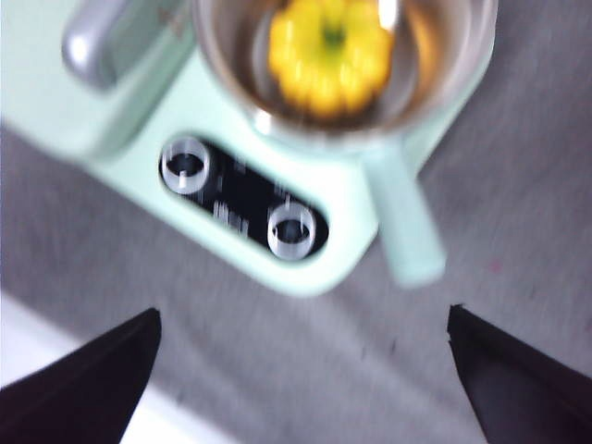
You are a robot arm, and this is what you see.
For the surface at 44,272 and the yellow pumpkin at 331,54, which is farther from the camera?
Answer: the surface at 44,272
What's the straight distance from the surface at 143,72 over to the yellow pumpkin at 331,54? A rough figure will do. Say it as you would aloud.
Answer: twelve centimetres
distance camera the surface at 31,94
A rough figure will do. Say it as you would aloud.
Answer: twenty-seven centimetres
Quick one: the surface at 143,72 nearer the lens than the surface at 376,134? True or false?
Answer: false
